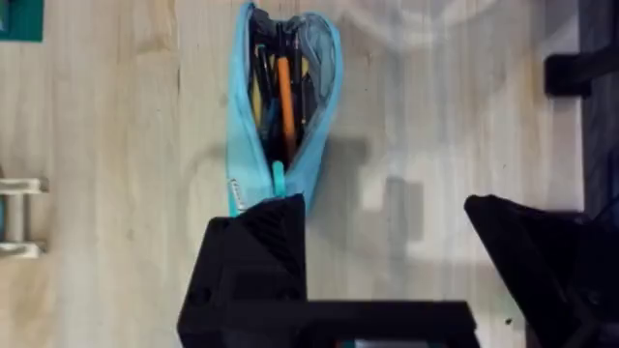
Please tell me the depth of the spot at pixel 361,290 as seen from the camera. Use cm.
It's about 38.7 centimeters away.
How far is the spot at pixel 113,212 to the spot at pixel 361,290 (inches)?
The distance is about 11.2 inches.
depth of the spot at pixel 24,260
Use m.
The depth is 0.382 meters.
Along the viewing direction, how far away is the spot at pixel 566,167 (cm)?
Roughly 39.3 centimeters from the viewpoint.
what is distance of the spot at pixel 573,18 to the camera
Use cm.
That's 39.4 centimeters.
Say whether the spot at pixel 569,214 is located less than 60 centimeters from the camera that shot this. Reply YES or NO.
YES
